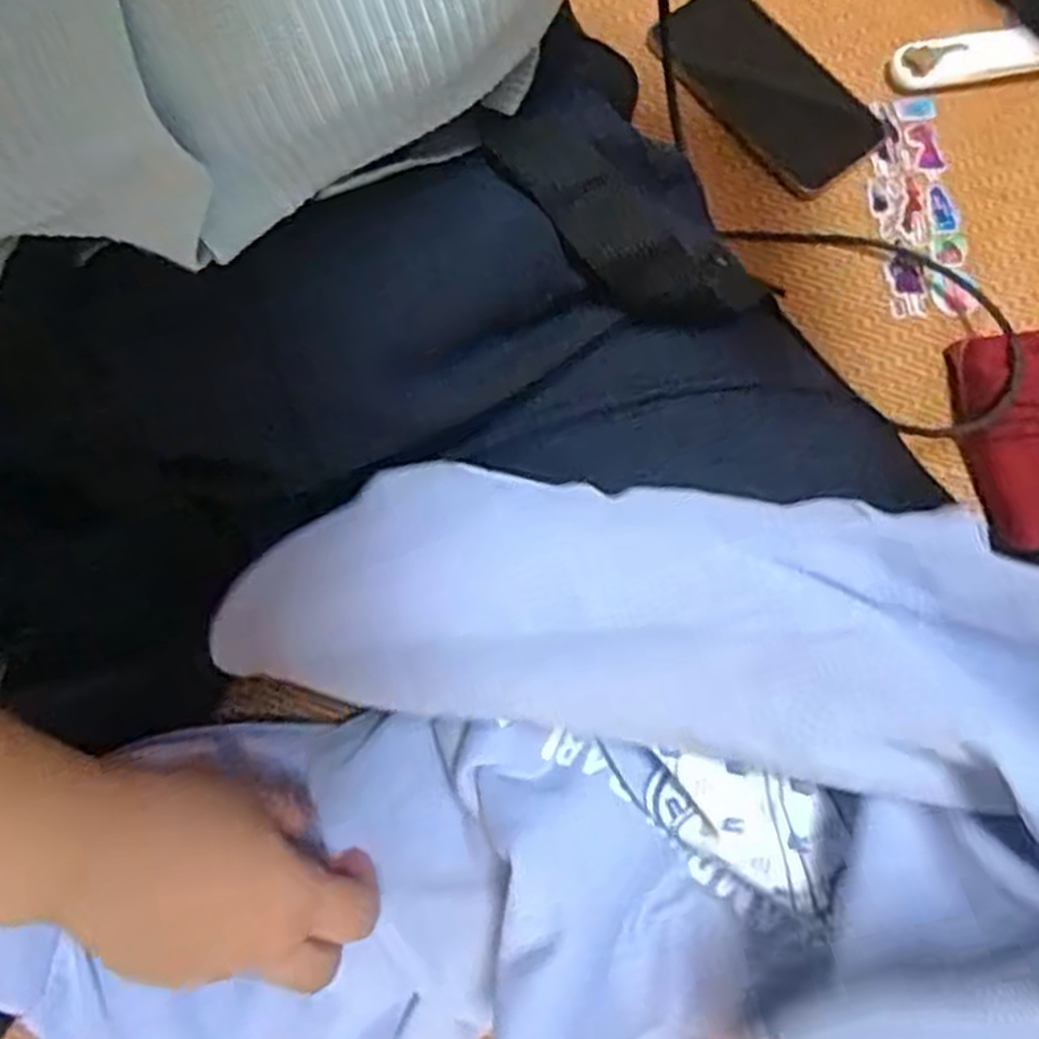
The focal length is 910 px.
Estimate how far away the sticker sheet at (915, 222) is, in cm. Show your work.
Endpoints: (897, 97), (943, 315)
True span ≈ 14.4 cm
Span in the image = √((943 - 897)² + (315 - 97)²) = 223 px
Distance = focal length × true span / span in the image = 910 × 14.4 / 223 = 58.8 cm
